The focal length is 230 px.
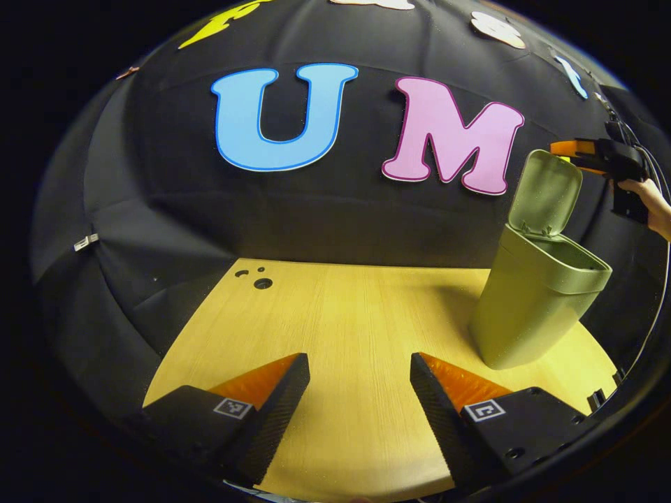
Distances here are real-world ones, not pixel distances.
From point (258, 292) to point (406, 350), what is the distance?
0.384 m

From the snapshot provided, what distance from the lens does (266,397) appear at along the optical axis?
0.278ft

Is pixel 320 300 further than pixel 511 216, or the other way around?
pixel 320 300

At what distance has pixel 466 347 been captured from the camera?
0.369 metres

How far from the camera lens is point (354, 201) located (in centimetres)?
50.8

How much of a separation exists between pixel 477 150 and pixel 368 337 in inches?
21.22

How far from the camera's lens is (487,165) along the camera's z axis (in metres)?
0.416

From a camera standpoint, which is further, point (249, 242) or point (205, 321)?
point (249, 242)

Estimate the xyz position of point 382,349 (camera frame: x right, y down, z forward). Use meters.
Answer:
(0.087, 0.214, 0.385)

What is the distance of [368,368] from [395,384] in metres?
0.060

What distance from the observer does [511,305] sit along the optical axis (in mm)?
285

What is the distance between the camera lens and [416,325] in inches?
17.51

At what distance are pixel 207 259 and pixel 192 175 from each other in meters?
0.288

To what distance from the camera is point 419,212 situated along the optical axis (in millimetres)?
519

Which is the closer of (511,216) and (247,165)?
(511,216)

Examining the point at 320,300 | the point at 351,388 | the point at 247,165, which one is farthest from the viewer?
the point at 320,300

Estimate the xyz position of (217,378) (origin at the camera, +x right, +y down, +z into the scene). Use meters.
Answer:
(-0.215, 0.246, 0.293)

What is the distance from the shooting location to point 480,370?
306 millimetres

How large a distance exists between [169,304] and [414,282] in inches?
27.57

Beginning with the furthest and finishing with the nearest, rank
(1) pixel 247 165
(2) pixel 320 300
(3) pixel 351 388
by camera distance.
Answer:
1. (2) pixel 320 300
2. (1) pixel 247 165
3. (3) pixel 351 388

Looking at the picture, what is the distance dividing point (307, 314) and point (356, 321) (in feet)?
0.357

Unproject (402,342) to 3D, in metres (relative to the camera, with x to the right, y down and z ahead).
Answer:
(0.132, 0.209, 0.401)

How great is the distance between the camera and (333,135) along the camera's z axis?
15.63 inches
